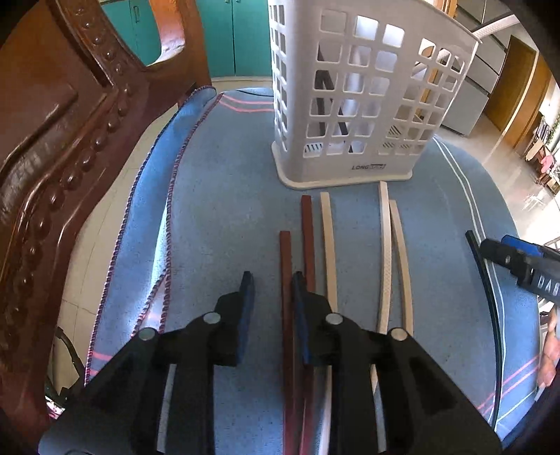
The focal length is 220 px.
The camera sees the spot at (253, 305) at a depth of 11 cm.
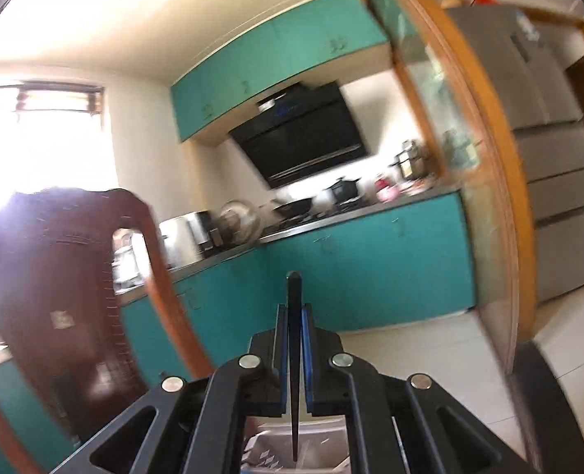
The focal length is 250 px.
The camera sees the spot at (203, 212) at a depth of 157 cm.
